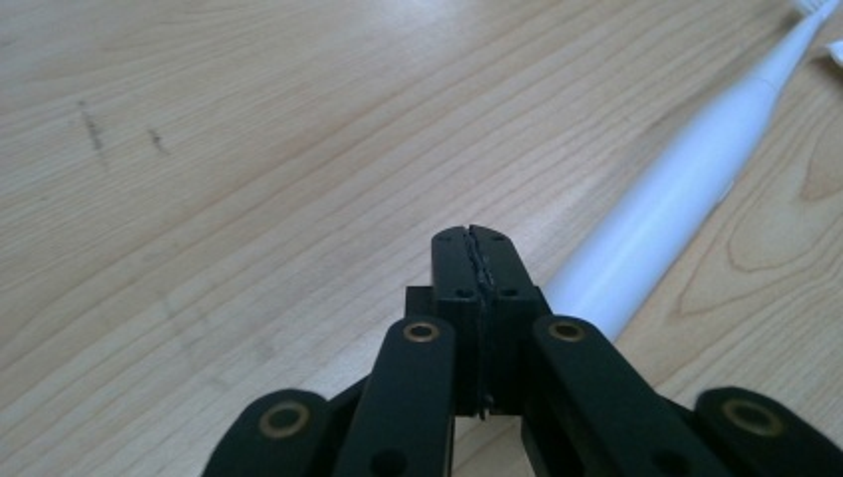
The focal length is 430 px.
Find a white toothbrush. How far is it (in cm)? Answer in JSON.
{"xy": [605, 283], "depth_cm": 11.9}
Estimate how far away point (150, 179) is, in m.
0.167
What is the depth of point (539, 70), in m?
0.186
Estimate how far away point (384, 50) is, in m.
0.192
